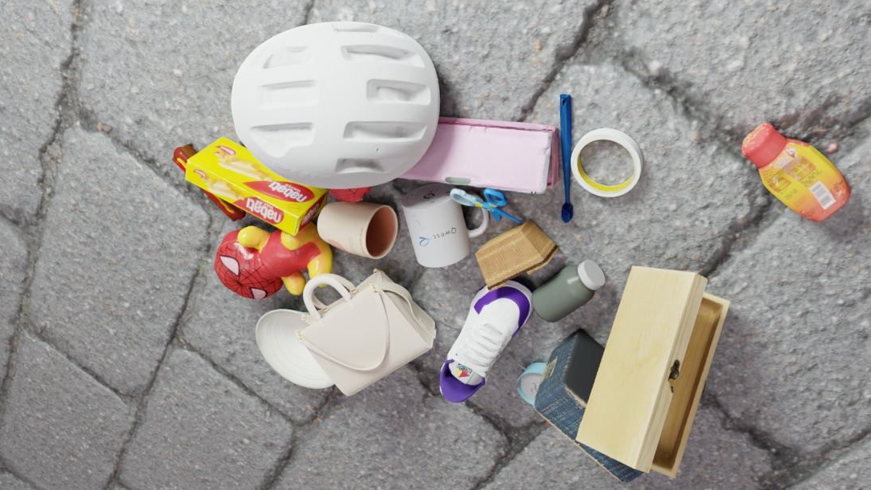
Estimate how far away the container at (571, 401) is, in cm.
110.5
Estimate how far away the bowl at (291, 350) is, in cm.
132.2
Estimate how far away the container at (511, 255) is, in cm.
108.1
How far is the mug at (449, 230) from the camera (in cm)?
108.5
